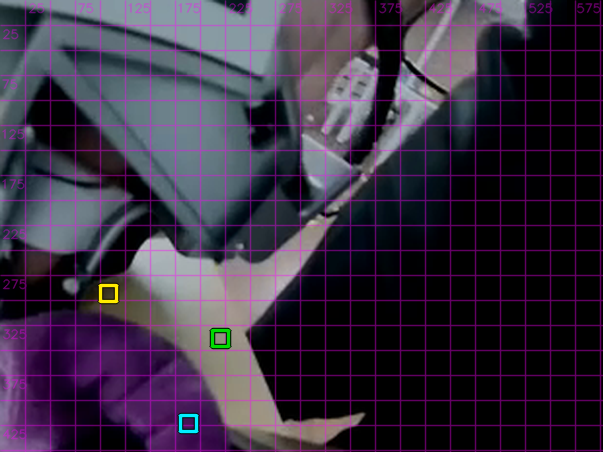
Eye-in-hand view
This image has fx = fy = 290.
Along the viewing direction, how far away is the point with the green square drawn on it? About 14.3 centimetres.
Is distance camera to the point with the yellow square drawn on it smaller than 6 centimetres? no
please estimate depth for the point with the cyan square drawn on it That's 5.6 centimetres.
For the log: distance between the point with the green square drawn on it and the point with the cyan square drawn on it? 8.8 centimetres
